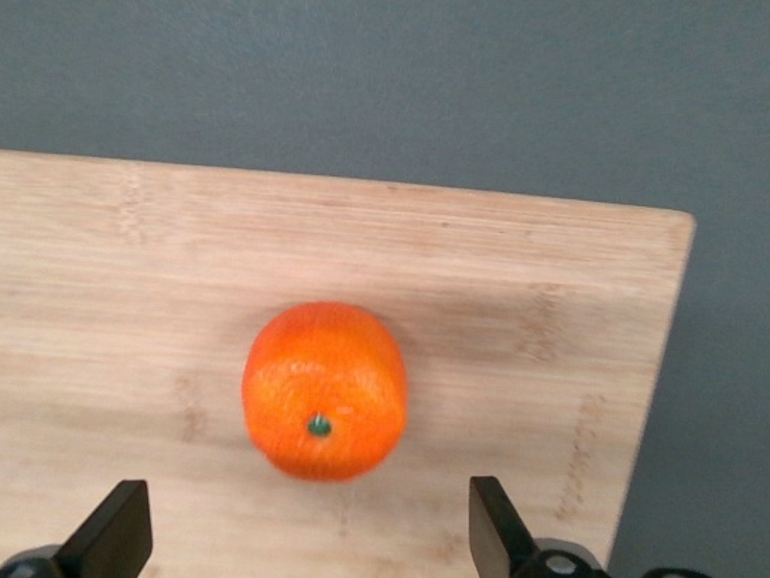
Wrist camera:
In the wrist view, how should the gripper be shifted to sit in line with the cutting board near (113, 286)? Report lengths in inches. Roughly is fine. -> left: 4 inches, up: 3 inches
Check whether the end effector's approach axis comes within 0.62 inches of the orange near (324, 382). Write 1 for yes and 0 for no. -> 0
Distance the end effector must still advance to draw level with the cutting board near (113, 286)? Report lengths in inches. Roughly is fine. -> 3 inches
